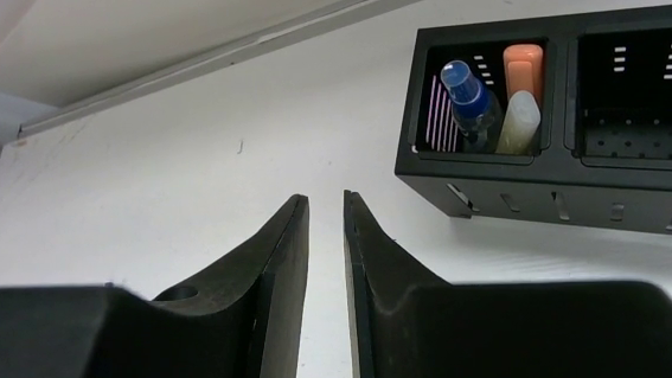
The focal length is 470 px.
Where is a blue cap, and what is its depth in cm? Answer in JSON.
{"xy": [471, 101], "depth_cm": 27.9}
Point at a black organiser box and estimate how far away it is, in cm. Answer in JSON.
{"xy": [622, 181], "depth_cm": 23.4}
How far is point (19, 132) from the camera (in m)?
0.86
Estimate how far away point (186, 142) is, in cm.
59.1
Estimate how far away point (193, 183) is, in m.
0.56
